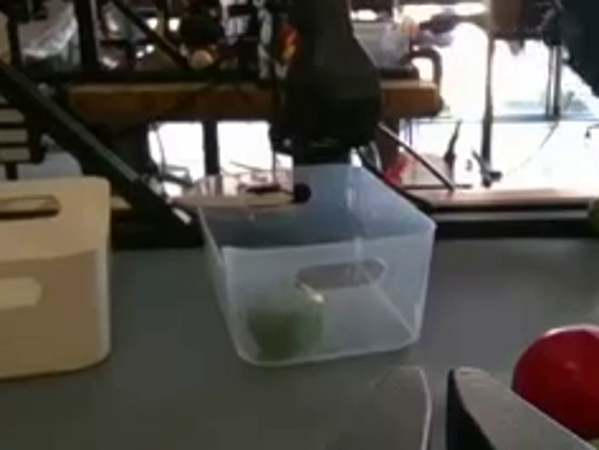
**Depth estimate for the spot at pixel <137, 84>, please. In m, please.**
It's 2.15 m away.

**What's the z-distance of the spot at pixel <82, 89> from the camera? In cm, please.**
It's roughly 209 cm from the lens.

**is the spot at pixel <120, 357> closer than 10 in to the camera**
no

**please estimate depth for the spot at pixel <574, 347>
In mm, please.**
405 mm or so.

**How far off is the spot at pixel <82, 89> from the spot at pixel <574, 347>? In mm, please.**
Approximately 1848 mm.

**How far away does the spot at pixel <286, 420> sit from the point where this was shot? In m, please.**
Somewhere near 0.46 m.

